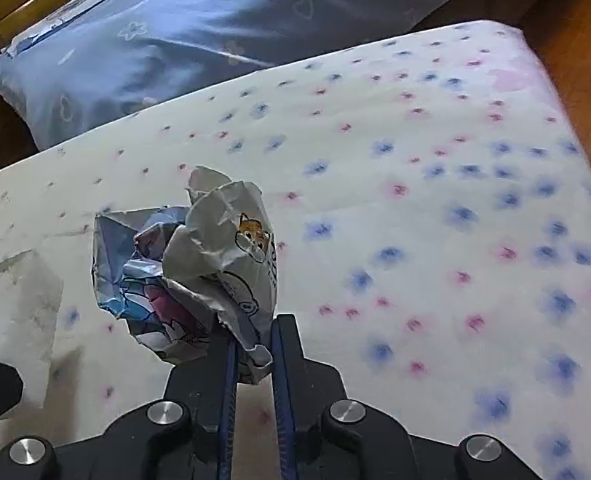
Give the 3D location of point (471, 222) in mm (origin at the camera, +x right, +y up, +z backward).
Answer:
(74, 6, -178)

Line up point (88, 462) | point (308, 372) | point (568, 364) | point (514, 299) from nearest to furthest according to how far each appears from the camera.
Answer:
point (88, 462), point (308, 372), point (568, 364), point (514, 299)

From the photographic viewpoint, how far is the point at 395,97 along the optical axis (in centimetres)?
26.0

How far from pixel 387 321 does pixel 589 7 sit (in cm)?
153.2

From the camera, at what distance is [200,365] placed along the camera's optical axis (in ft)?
0.31

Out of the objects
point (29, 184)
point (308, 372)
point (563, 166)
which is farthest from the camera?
point (29, 184)

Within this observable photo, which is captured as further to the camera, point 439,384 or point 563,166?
point 563,166

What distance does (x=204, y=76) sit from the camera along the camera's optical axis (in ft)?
1.71

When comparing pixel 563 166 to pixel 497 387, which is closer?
pixel 497 387

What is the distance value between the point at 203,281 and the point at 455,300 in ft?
0.32

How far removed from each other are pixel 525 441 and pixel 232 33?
55.1 cm

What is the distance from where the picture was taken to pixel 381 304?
169 millimetres

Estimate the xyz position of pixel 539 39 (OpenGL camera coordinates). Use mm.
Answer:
(712, 548, -1055)

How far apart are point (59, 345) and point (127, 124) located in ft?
0.83

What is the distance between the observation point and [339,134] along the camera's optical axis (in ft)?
0.83

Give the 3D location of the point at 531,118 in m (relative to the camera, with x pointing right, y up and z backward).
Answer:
(0.124, 0.060, -0.205)

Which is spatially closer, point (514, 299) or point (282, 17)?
point (514, 299)

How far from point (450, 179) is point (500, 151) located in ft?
0.10

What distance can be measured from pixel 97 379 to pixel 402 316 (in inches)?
5.48

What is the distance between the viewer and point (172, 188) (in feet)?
0.93

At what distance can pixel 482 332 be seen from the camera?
0.14 metres

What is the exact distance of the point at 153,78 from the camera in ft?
1.64

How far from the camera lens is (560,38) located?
1027mm
